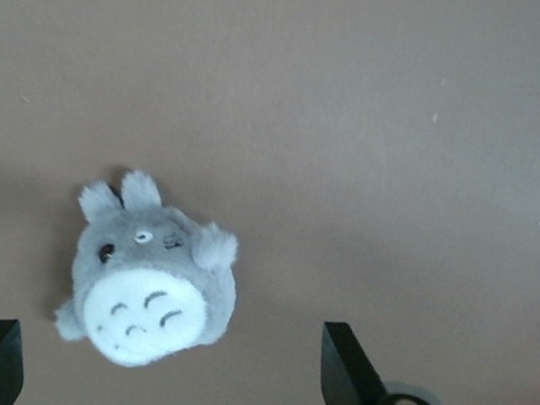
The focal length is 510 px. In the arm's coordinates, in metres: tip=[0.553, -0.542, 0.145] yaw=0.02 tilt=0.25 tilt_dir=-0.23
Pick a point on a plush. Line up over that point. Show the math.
Plush: at (154, 284)
Spot straight below the gripper: (142, 269)
Gap right in the image: about 0.005 m
Gap up in the image: about -0.006 m
Image right, in the arm's axes = (cos(yaw), sin(yaw)) = (cos(0.02), sin(0.02)) = (1.000, 0.020)
Image up, in the arm's axes = (-sin(yaw), cos(yaw)) = (-0.020, 1.000)
Move = gap right * image right + gap up * image up = 0.005 * (1.000, 0.020) + (-0.006) * (-0.020, 1.000) = (0.005, -0.006) m
Goal = tip + move = (0.553, -0.542) + (0.005, -0.006) = (0.558, -0.548) m
Length of the move = sqrt(0.005^2 + (-0.006)^2) = 0.008 m
Lined up before moving (within 0.02 m)? 0.008 < 0.02, so yes
